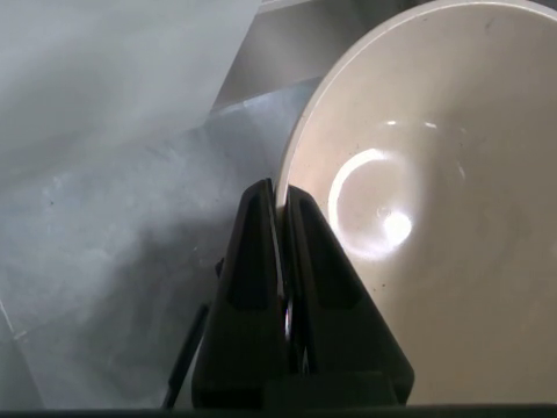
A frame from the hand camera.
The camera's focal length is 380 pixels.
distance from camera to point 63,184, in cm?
approx. 67.4 centimetres

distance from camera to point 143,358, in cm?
approx. 70.2 centimetres

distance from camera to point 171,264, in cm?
approx. 73.3 centimetres

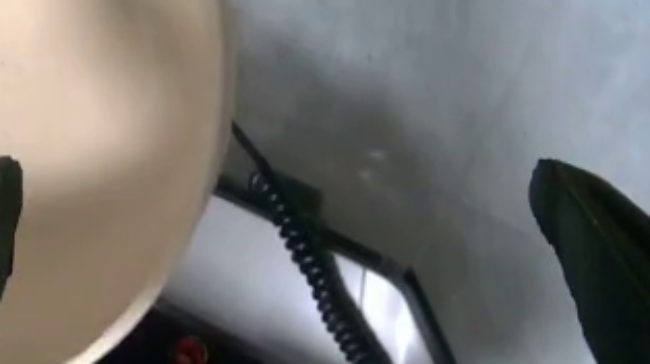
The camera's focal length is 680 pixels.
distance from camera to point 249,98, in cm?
approx. 72.8 centimetres

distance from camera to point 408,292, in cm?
approx. 48.4 centimetres

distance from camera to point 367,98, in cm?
approx. 71.1 centimetres

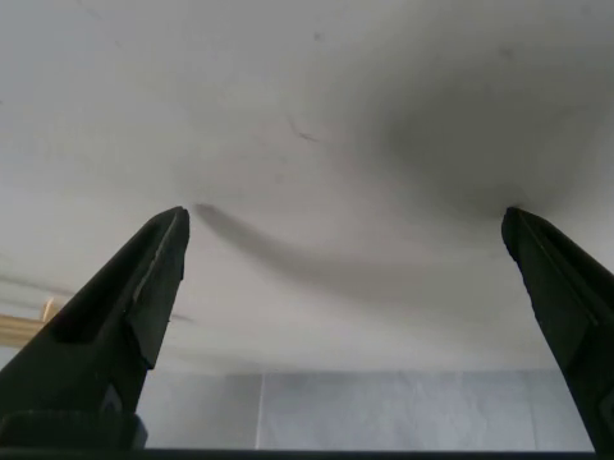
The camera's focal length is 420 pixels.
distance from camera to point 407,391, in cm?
approx. 75.0 centimetres

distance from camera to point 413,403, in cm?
approx. 73.6 centimetres

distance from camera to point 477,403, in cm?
approx. 66.4 centimetres

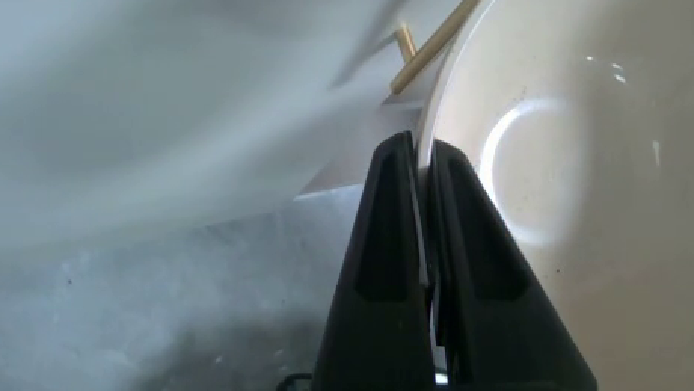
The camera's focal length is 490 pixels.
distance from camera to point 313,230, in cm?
approx. 88.6 centimetres

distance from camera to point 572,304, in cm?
approx. 17.3 centimetres

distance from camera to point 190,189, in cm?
approx. 50.9 centimetres

